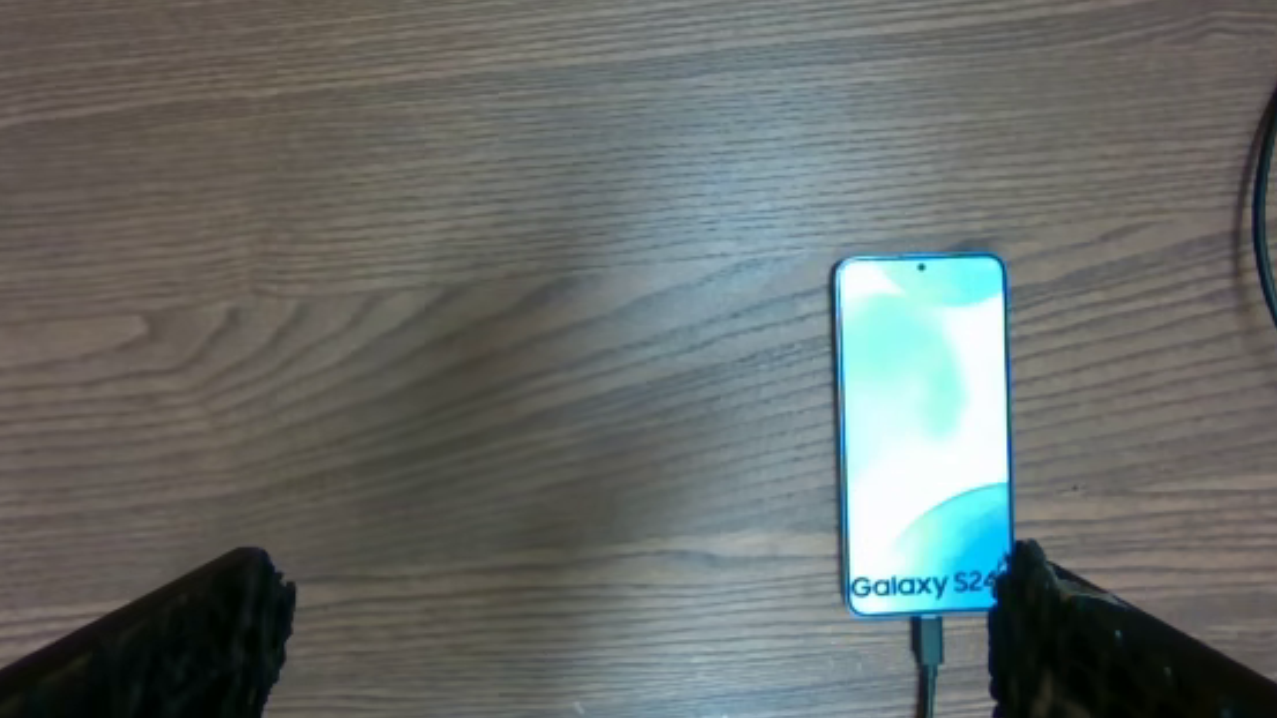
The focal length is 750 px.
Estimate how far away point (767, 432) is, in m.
0.33
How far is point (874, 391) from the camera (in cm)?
32.6
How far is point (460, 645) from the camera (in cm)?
33.0
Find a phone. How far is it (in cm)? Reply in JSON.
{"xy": [920, 303], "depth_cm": 32.5}
